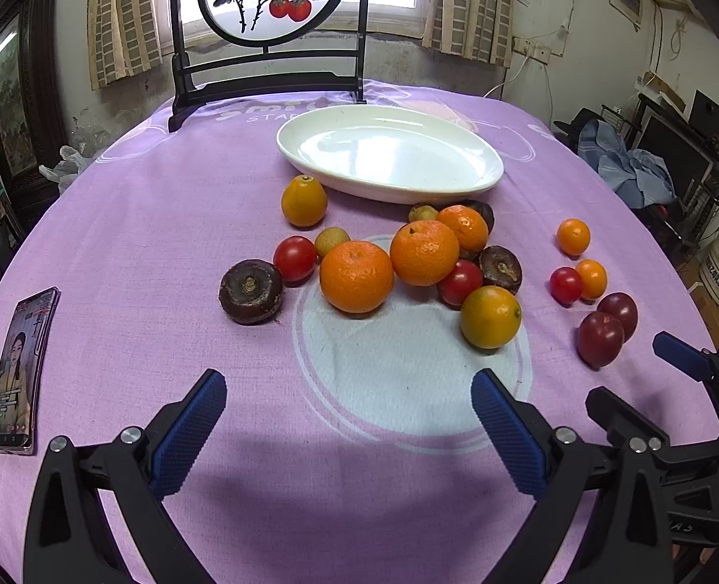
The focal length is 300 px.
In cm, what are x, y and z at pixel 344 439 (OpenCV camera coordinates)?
(-0.7, 7.5, 13.9)

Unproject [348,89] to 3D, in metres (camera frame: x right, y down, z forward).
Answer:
(-0.016, -0.374, 0.461)

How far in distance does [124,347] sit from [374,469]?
0.177 m

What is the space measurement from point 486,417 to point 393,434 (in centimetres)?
6.0

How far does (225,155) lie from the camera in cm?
32.1

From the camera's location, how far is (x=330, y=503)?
11.7 centimetres

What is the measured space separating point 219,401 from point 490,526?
0.146 m

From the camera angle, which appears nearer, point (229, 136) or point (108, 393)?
point (108, 393)

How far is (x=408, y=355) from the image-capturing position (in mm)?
174

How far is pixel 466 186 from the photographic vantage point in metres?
0.292

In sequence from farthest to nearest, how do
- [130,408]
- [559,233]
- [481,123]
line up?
[481,123], [559,233], [130,408]

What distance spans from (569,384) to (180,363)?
0.255m

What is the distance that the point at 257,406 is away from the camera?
0.481 ft

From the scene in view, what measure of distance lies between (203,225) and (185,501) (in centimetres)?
21.7

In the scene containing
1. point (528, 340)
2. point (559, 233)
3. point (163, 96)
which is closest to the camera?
point (528, 340)

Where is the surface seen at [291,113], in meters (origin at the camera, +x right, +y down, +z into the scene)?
(-0.106, -0.285, 0.407)

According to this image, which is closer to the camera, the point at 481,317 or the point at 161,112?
the point at 481,317

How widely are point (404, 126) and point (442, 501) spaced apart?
1.409 ft

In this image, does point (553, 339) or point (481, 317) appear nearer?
point (481, 317)

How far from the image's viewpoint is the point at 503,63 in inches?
29.29

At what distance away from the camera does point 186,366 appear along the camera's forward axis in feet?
0.511

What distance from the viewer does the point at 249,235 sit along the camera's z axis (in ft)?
0.757

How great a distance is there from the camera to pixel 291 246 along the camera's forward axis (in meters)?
0.190
